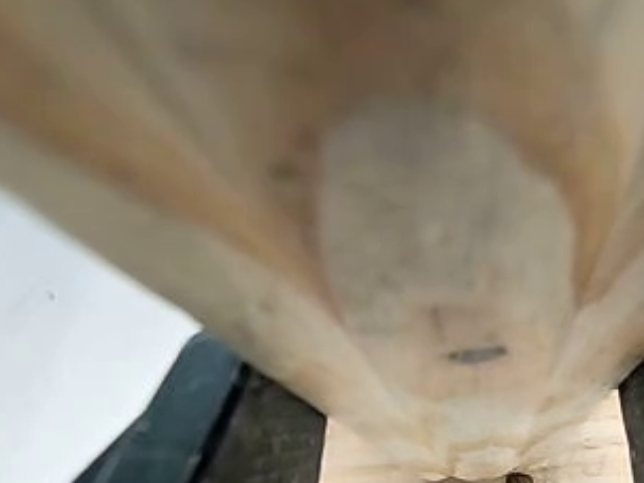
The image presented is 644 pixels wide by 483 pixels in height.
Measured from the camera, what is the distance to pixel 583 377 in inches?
2.74

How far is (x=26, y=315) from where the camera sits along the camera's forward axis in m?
0.28

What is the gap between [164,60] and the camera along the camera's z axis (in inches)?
1.72

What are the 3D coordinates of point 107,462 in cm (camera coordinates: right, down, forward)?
(-2.0, 2.1, 6.5)

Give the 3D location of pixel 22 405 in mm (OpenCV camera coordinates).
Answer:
(-104, 59, 255)

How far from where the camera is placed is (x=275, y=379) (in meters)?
0.07

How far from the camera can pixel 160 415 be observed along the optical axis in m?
0.07

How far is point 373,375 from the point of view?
6.8 cm

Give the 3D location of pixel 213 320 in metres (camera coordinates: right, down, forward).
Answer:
(-0.010, 0.007, 0.062)

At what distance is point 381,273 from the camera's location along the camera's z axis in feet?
0.18

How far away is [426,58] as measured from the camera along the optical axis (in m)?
0.04

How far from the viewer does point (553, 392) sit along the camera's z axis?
7.1cm

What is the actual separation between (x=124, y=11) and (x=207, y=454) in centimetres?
3.9
